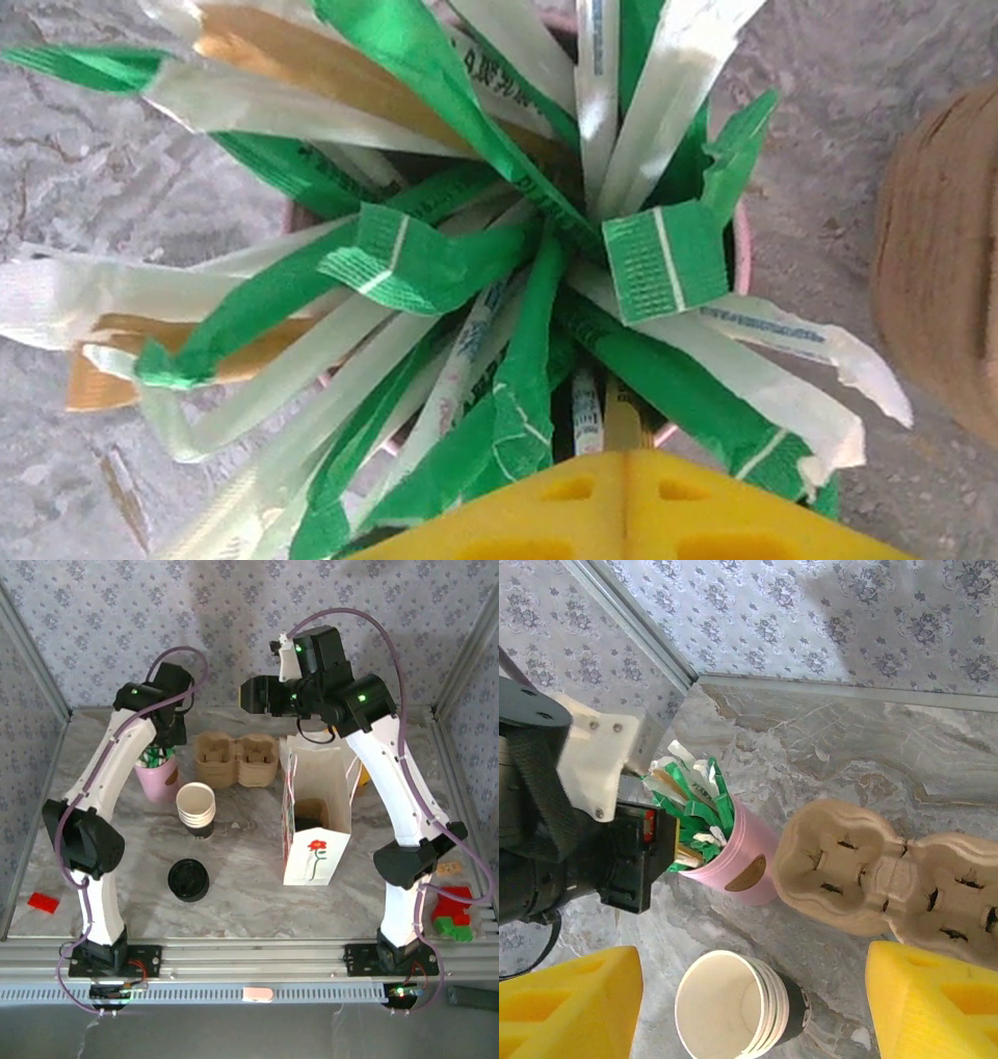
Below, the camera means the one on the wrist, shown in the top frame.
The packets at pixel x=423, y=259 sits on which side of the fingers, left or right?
left

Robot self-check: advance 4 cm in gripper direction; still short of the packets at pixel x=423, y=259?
no

